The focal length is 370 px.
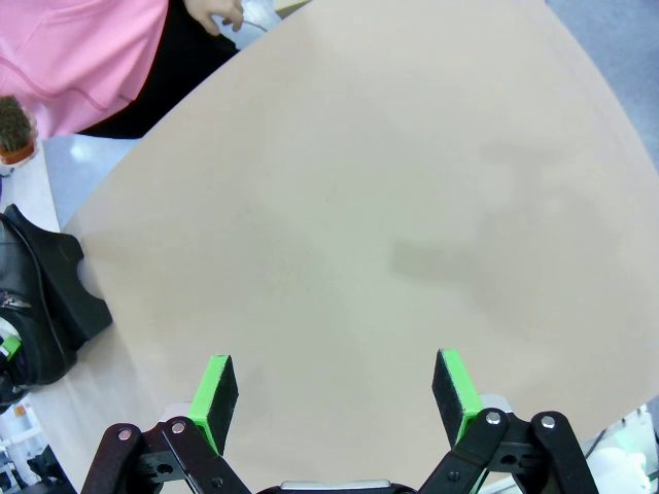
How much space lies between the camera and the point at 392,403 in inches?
14.87

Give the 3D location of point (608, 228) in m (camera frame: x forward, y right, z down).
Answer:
(0.298, 0.277, -0.026)

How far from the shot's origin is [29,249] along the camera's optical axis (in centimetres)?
42.4

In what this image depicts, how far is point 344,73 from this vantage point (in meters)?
0.371

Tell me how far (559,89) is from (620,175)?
107 millimetres

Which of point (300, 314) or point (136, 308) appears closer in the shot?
point (300, 314)

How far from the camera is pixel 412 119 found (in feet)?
1.159

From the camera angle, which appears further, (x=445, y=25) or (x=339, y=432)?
(x=339, y=432)

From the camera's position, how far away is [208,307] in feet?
1.448

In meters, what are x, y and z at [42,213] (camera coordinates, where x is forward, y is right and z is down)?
(1.868, -1.825, -0.265)

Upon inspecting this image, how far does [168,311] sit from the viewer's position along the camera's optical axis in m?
0.463

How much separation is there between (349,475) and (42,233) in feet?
1.844

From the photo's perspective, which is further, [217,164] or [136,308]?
[136,308]

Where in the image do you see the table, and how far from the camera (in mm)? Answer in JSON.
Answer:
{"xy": [392, 206], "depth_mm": 366}

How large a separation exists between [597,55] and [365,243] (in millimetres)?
1344

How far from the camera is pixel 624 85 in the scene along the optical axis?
95.7 cm

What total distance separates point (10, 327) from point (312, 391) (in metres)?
0.458

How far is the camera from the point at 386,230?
369 mm
